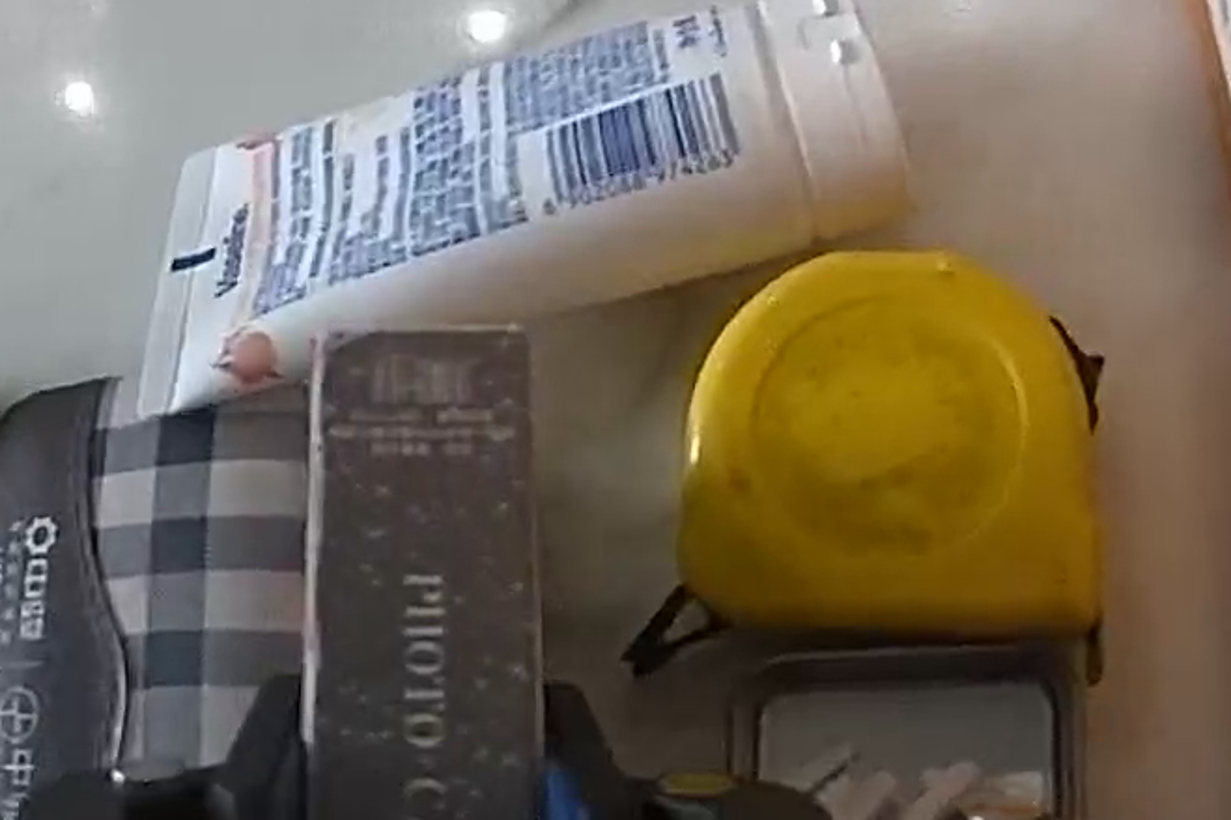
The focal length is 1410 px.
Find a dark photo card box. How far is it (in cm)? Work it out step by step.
Position in the image: (424, 624)
Edge pixels: (305, 693), (542, 693)
Span in the image = 542 - 305 = 237 px
True span ≈ 2.1 cm
Distance from the camera = focal length · true span / span in the image = 1410 · 2.1 / 237 = 12.5 cm
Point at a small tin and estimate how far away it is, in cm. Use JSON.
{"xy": [910, 746], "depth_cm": 16.4}
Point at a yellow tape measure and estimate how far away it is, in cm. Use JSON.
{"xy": [891, 447], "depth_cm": 16.5}
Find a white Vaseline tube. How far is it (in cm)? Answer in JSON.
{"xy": [546, 204], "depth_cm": 18.9}
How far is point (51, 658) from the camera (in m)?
0.192
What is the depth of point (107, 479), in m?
0.201
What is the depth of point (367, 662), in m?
0.122
